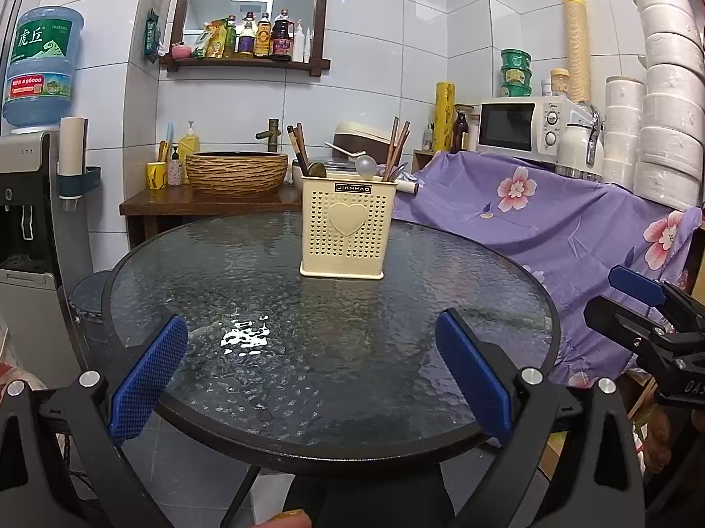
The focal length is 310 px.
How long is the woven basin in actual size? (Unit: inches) It comes to about 13.9 inches.
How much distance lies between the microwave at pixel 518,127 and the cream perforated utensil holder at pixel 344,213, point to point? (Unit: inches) My estimate is 37.9 inches.
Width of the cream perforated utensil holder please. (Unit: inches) Looks like 5.1 inches.
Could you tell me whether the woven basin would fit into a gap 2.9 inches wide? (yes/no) no
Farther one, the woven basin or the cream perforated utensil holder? My answer is the woven basin.
